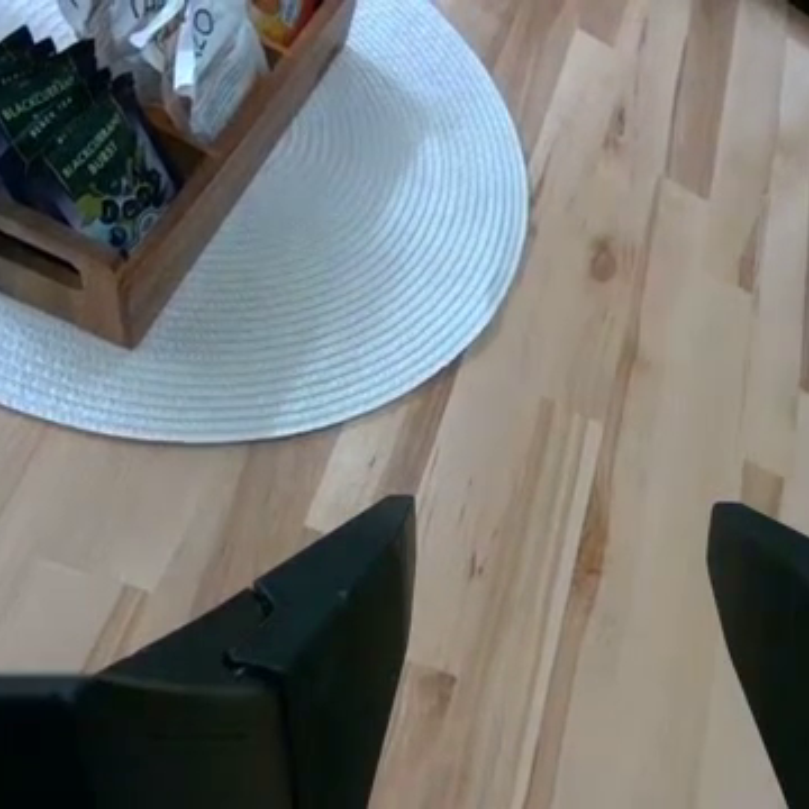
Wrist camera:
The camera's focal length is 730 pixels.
The separation between the fingertips and the white Tazo sachet located at (221, 64) measures 30.8 cm.
